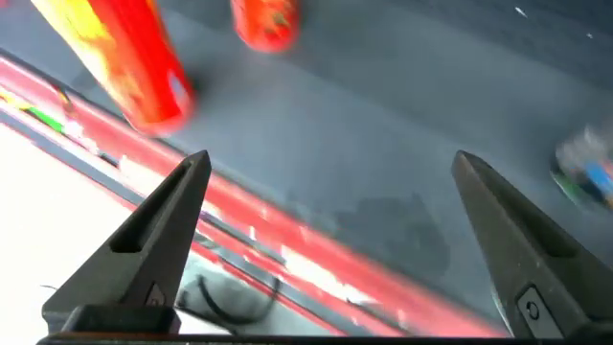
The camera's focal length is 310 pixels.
Question: From where this photo was taken, how far away is the red canisters at (134,57), in centimetres? A rough figure will do.
Answer: 22

Question: Checking: how far is point (411,107) from my camera right now, in centimetres? A rough figure will do.
Answer: 32

Question: please estimate depth for point (464,121)
Report lengths in centimetres. A rough figure will do.
Answer: 32

Question: From the camera, how far is point (66,83), in centimetres? A rough figure will do.
Answer: 31

Question: Of point (217,29) and point (39,226), which lies nearer to the camera?
Answer: point (217,29)

Question: 12 cm: is point (353,239) farther than that from the camera? True or false?
Answer: True.

Question: Work out how far point (516,89) is from the camera's viewpoint. Report lengths in centimetres. A rough figure will do.
Answer: 34

